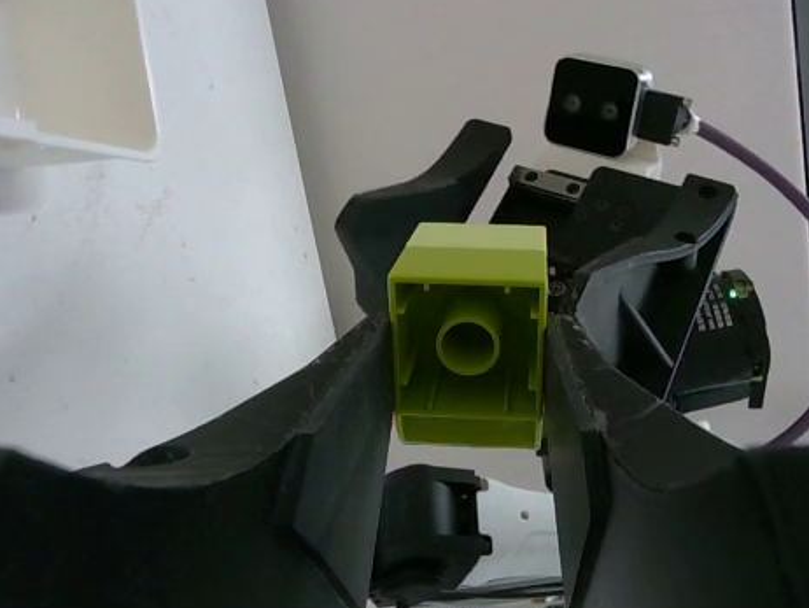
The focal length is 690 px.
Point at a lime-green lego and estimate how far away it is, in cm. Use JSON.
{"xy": [470, 284], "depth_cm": 15.1}
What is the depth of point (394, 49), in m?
0.73
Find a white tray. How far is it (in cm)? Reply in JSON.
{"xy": [44, 70], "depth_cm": 30.5}
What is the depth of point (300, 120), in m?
0.74
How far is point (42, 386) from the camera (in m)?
0.30
